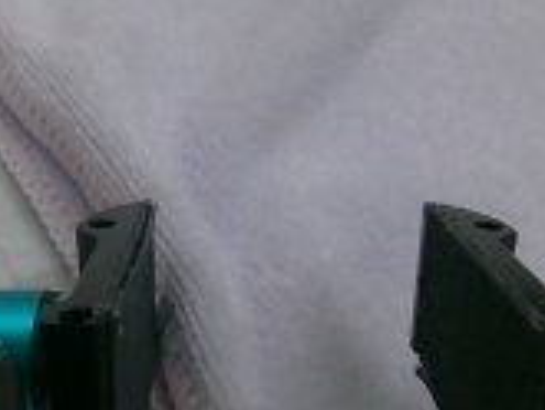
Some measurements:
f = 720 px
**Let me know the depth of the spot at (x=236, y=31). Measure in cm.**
15.7

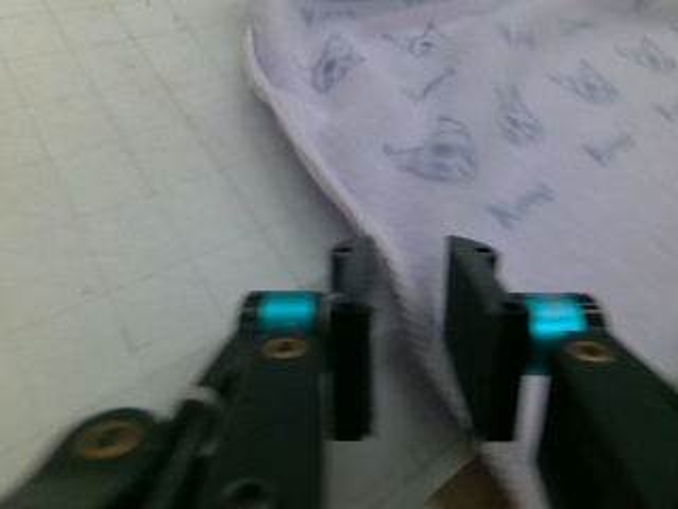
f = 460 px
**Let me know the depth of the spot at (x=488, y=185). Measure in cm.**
13.8

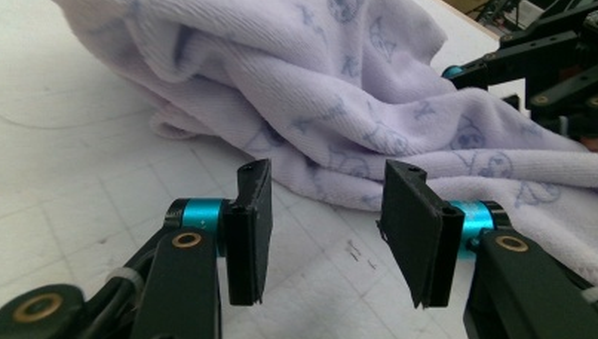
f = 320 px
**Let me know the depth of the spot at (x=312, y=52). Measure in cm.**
13.2

